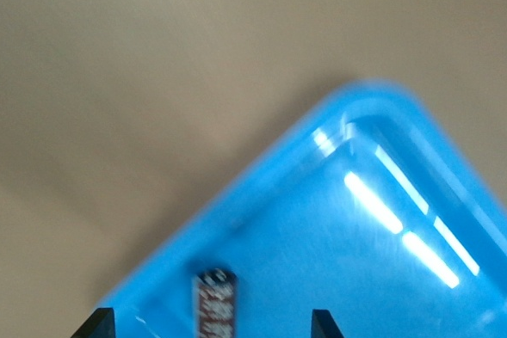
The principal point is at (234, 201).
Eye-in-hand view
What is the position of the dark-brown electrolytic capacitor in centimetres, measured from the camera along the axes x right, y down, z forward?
(-1.1, 6.7, 21.0)
